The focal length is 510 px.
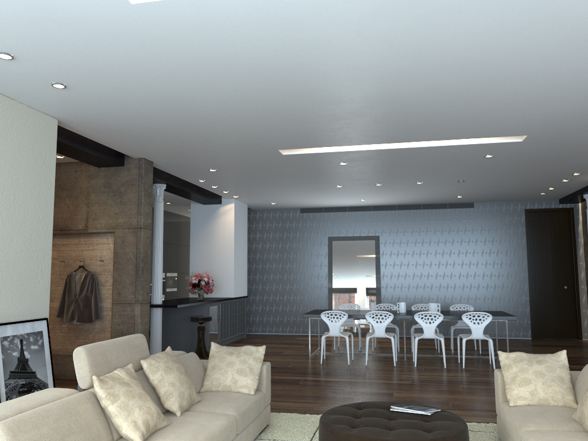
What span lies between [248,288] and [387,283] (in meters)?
3.32

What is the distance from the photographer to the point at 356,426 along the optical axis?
138 inches

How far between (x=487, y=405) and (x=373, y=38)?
4023 mm

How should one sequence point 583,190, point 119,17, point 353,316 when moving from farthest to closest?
point 583,190, point 353,316, point 119,17

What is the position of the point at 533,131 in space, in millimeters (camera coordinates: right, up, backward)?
(2714, 1013, -5779)

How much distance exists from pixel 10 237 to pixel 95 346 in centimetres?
188

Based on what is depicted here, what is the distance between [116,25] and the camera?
3.29 m

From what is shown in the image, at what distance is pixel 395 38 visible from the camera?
11.5 feet

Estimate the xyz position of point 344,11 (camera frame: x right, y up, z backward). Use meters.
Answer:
(0.31, 1.29, -3.13)

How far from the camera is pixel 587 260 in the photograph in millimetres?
10719

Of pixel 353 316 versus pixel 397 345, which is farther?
pixel 397 345

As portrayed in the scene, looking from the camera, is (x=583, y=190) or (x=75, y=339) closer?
(x=75, y=339)

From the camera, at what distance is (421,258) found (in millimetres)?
11579

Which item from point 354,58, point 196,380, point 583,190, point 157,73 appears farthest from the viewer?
point 583,190

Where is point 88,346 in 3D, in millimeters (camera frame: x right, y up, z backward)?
(-1318, -807, -3261)

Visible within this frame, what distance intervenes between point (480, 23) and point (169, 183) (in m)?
6.07

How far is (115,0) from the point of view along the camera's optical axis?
3.00 meters

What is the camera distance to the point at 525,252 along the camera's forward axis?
438 inches

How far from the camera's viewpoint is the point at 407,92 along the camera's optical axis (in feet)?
14.9

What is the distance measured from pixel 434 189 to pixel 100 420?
793cm

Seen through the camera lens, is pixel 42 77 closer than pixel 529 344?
Yes

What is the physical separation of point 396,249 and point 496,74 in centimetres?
784

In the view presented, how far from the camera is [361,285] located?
1168 centimetres
